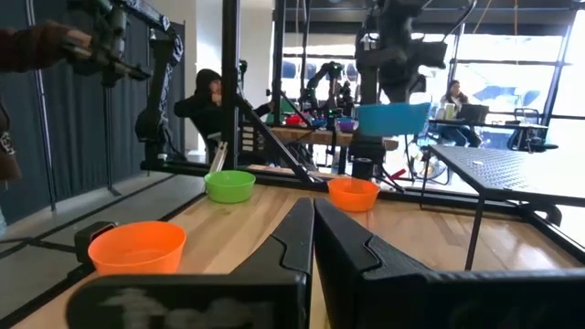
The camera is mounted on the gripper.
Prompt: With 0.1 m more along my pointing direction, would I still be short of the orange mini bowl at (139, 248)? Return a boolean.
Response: true

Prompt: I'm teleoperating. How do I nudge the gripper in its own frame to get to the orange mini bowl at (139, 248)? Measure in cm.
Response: left: 23.6, down: 21.6, forward: 26.8

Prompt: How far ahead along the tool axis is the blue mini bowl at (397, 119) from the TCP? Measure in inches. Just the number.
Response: 15.0

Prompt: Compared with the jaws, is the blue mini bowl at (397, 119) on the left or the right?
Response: right

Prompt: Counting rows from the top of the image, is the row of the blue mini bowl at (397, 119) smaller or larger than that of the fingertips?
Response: smaller

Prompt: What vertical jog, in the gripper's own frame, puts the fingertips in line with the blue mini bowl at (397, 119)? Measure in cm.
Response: down: 4.8

